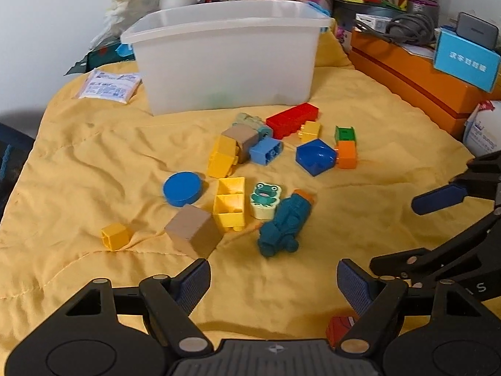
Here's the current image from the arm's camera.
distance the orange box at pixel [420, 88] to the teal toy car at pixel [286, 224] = 343 mm
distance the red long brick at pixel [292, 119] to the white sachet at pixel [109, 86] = 344 mm
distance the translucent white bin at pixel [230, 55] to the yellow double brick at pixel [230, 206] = 208 mm
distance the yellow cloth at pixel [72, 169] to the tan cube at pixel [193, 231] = 201 mm
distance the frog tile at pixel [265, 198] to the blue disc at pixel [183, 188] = 80 mm
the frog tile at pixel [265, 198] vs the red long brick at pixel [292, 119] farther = The red long brick
